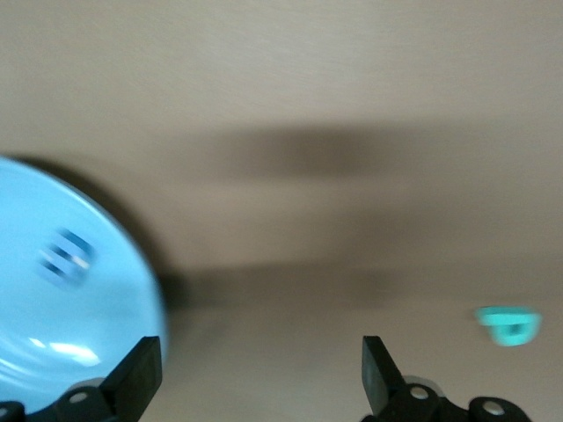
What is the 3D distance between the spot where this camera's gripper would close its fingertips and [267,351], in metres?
0.088

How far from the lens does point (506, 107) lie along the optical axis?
0.602 ft

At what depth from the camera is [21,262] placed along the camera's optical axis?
0.226 m

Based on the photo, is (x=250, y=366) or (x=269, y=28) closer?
(x=269, y=28)

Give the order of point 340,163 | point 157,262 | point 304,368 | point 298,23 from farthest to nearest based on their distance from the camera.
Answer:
point 304,368
point 157,262
point 340,163
point 298,23

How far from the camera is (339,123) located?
19.1 cm

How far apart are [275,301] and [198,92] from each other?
5.53 inches

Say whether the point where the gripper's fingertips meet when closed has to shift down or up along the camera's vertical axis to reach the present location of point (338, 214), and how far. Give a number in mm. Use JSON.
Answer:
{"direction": "up", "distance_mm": 63}

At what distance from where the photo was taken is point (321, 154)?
197mm

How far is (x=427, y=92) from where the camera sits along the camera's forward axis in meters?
0.183

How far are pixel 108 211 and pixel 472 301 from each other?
0.797ft

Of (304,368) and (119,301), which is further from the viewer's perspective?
(304,368)

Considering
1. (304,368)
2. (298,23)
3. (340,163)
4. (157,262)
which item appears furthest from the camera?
(304,368)

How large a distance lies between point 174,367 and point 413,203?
207 mm

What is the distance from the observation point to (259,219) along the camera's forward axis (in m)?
0.212

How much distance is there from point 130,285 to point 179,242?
0.043 meters

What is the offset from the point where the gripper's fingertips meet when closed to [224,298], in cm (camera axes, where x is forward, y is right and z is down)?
(6.8, -3.0, -0.5)

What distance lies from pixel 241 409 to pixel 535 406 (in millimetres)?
217

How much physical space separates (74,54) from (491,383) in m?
0.343

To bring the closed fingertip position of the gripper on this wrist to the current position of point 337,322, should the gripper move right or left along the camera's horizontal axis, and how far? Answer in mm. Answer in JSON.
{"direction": "right", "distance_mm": 47}

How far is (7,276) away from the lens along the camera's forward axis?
23.0cm

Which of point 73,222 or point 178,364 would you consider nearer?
point 73,222

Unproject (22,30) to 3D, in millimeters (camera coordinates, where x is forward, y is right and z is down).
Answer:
(185, -143, -101)

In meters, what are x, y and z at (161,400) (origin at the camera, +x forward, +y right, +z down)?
(0.266, -0.097, 0.146)

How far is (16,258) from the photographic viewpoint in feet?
0.738

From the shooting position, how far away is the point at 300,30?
177 millimetres

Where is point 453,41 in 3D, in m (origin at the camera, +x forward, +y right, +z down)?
(0.175, 0.087, -0.090)
